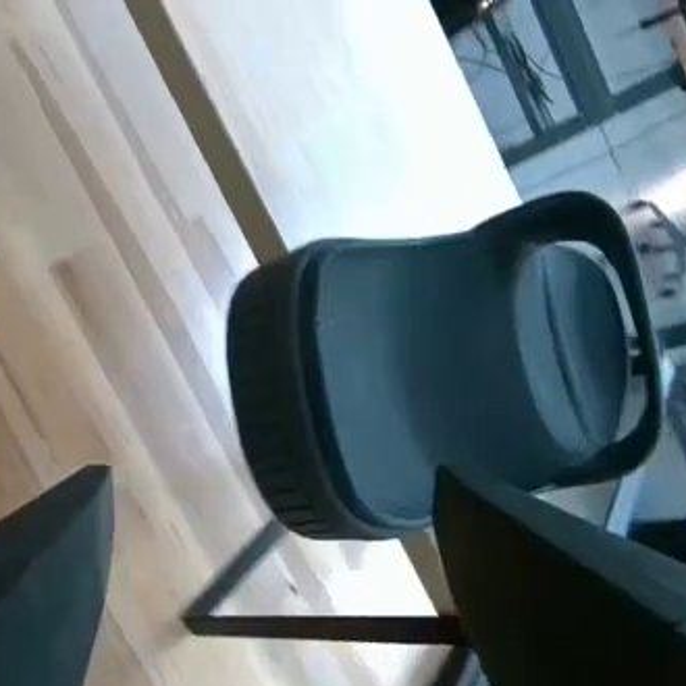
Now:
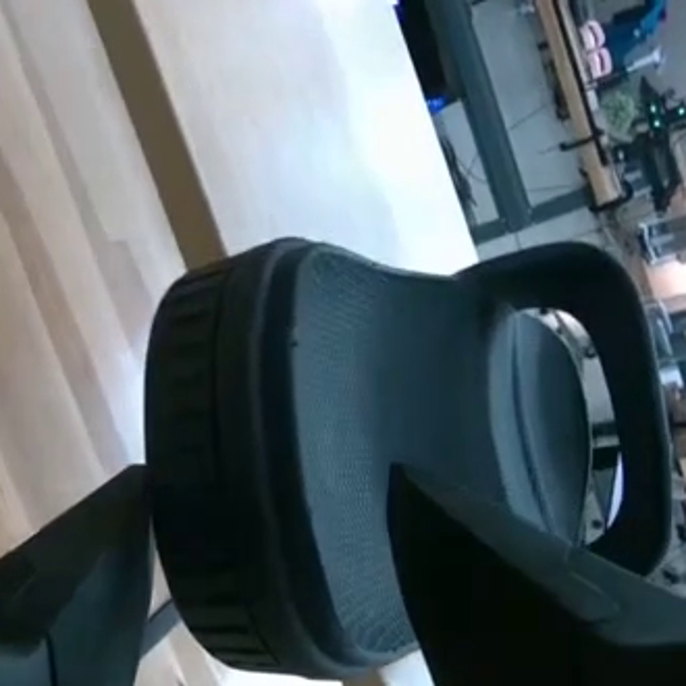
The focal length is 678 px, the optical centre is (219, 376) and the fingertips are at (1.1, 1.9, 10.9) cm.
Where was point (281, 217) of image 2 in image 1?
[323, 190]
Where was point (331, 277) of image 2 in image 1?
[354, 265]
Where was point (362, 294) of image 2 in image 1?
[384, 271]
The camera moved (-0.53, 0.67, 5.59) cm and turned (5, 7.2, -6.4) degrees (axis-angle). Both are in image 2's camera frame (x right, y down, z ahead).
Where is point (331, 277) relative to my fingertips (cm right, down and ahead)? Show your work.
Same point in image 1: (354, 265)
Lens distortion: small
Without the rotation = (354, 265) rotated by (-5, -7.2, 6.4) degrees = (274, 337)
Parallax in y = 337 - 277 = 60 px
Pixels from centre = 337 - 376 = -39 px
Depth = (focal length * move down - pixels from centre * move ahead) / parallax = (678 * 0.67 - (-39) * 5.59) / 60 = (454.26 - (-218.01)) / 60 = 672.27 / 60 = 11.2 cm
Right of the camera = (x - centre x) * depth / focal length = (331 - 219) * 11.2 / 678 = 1.9 cm
Down from the camera = (y - centre y) * depth / focal length = (277 - 376) * 11.2 / 678 = -1.6 cm
Offset = (right, down, depth) - fingertips = (1.9, -1.6, 11.2) - (1.1, 1.9, 10.9) = (0.8, -3.5, 0.3) cm
Would closing now pinch that exact spot? no
